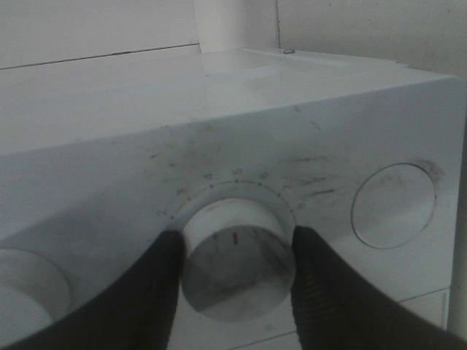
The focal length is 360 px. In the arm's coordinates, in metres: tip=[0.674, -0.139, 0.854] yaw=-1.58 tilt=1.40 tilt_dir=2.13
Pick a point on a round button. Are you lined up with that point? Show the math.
Round button: at (394, 205)
Spot straight below the gripper: (233, 255)
Offset right in the image ≈ -0.008 m, ignoring height (the point only appears right of the landing spot because of the viewpoint)
Offset up in the image ≈ -0.003 m
Image right, in the arm's axes = (cos(yaw), sin(yaw)) = (cos(-1.58), sin(-1.58)) = (-0.009, -1.000)
Image up, in the arm's axes = (-sin(yaw), cos(yaw)) = (1.000, -0.009)
Move = offset right · image right + offset up · image up = -0.008 · (-0.009, -1.000) + (-0.003) · (1.000, -0.009) = (-0.003, 0.008) m
Target = tip + move = (0.674, -0.139) + (-0.003, 0.008) = (0.671, -0.131) m
Distance to move = √((-0.003)² + 0.008²) = 0.009 m
Lined up (within 0.02 m)? 0.009 < 0.02, so yes
